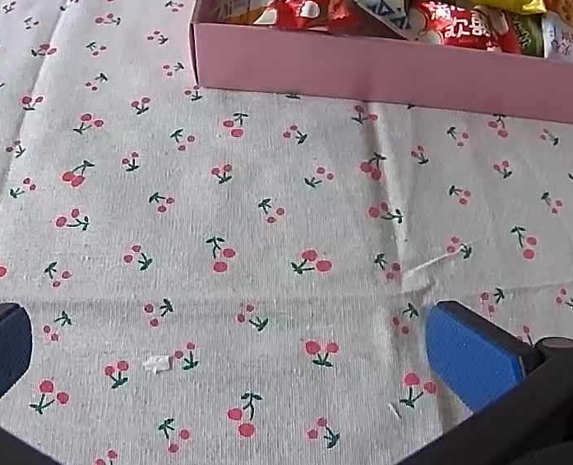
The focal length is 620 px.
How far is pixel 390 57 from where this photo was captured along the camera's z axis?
12.10 inches

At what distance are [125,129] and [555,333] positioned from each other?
9.53 inches

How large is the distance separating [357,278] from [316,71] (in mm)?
116

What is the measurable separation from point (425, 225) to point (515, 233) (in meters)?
0.049

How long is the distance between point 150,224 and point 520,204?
0.189 m

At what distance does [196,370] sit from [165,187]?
9.7 centimetres

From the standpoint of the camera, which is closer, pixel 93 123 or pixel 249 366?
pixel 249 366

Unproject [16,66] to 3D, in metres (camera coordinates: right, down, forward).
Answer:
(-0.166, -0.100, 0.342)

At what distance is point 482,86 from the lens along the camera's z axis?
31.9cm

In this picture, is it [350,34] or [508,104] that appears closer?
[350,34]

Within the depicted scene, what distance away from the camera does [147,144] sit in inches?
12.33

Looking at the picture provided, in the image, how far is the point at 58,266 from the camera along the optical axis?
271mm

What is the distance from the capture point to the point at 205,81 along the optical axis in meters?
0.328

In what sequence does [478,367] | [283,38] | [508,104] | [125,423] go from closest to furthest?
[478,367]
[125,423]
[283,38]
[508,104]

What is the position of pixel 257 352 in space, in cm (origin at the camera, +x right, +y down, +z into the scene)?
(-1.1, 5.0, 25.3)

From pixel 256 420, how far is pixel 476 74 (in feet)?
0.686

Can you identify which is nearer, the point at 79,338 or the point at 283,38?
the point at 79,338

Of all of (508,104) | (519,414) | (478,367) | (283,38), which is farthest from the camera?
(508,104)

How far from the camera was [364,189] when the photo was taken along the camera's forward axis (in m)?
0.301

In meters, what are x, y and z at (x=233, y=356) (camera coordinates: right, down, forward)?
(-0.021, 0.052, 0.251)

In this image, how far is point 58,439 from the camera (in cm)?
22.7

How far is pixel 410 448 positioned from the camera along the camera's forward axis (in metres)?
0.232

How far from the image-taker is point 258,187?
300 millimetres
